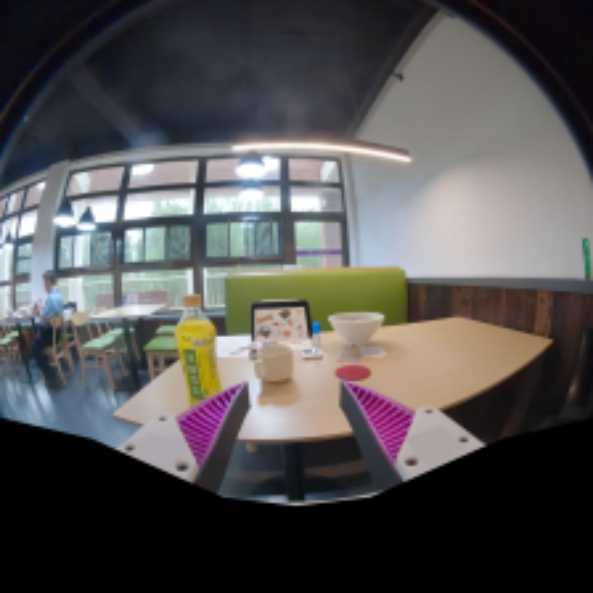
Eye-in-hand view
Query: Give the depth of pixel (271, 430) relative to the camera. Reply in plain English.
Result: By my estimate, pixel (271, 430) is 339 mm from the camera.
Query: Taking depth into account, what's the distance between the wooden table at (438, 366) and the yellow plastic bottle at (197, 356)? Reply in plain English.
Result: Measured point to point, the wooden table at (438, 366) and the yellow plastic bottle at (197, 356) are 576 mm apart.
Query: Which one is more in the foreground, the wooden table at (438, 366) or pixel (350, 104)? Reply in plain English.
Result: Checking the wooden table at (438, 366) against pixel (350, 104), the one with less depth is the wooden table at (438, 366).
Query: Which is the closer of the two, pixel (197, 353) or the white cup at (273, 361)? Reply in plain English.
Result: Checking pixel (197, 353) against the white cup at (273, 361), the one with less depth is pixel (197, 353).
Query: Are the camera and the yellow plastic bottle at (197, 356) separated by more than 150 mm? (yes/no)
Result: yes
